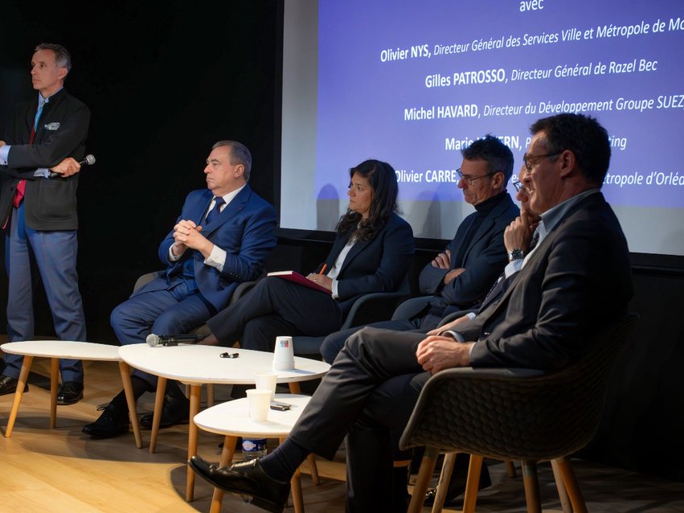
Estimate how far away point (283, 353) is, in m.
3.457
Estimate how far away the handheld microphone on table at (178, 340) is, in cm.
405.5
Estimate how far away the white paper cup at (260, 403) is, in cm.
295.3
